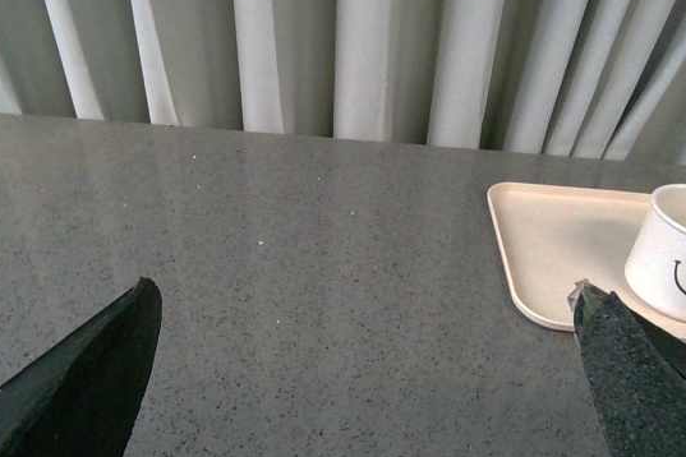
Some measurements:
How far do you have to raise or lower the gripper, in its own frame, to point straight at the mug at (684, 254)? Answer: Down: 17.4 centimetres.
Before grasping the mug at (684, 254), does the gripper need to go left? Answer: no
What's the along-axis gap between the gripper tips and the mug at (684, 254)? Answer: Roughly 24.4 centimetres.
